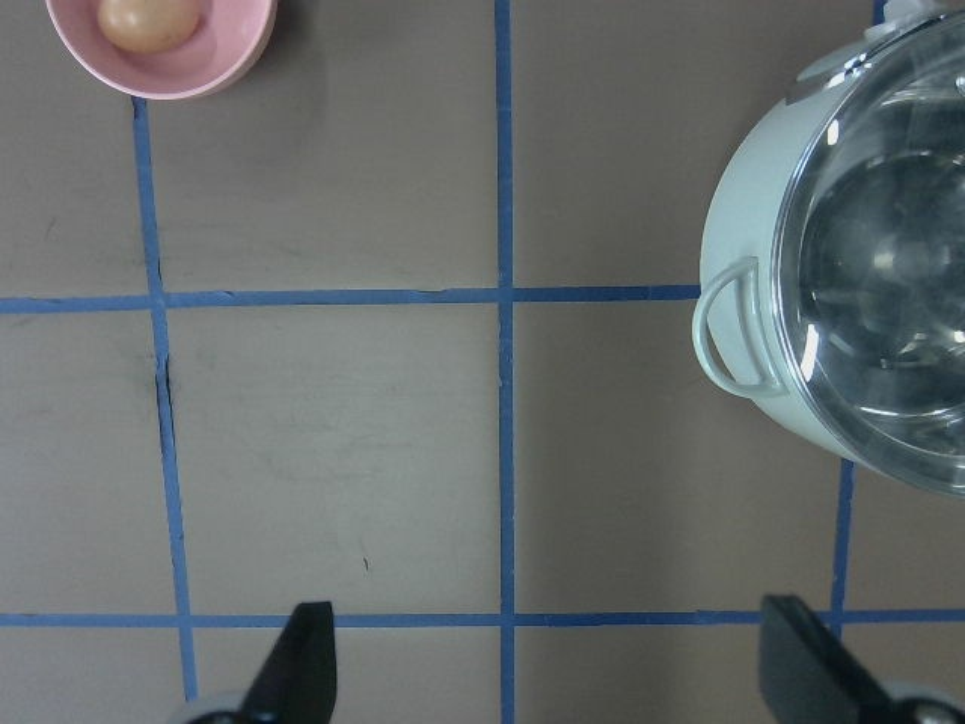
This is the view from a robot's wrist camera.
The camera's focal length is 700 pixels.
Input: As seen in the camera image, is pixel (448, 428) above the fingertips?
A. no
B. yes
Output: B.
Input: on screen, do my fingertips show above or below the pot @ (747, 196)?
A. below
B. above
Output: A.
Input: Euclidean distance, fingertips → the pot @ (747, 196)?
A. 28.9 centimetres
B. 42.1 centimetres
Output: A.
